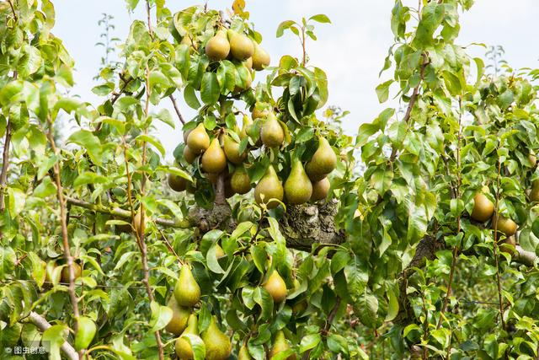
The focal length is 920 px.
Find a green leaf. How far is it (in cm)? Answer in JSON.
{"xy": [88, 144], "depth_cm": 161.3}
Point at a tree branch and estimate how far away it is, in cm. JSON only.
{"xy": [64, 229], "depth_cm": 161.9}
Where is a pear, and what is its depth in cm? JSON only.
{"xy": [297, 185], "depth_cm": 215.6}
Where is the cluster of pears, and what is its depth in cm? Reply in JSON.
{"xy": [298, 179], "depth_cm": 216.1}
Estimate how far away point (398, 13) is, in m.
1.940
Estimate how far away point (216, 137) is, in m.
2.278
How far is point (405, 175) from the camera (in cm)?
188.7
